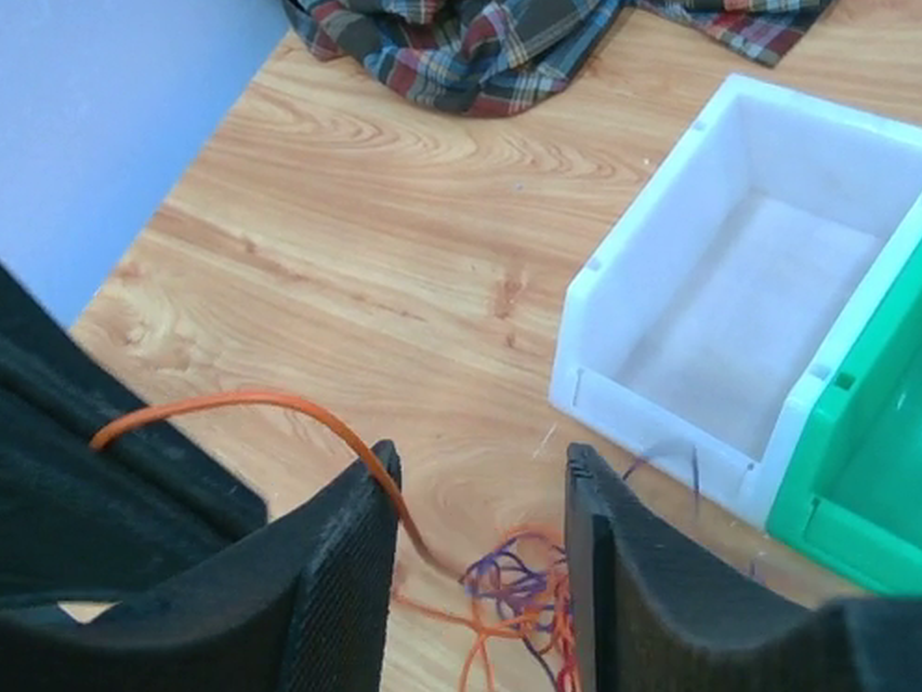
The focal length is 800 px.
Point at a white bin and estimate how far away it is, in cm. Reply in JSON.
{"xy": [729, 287], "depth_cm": 42.8}
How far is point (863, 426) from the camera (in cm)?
35.0
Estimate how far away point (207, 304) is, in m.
0.556
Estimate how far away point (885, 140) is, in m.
0.351
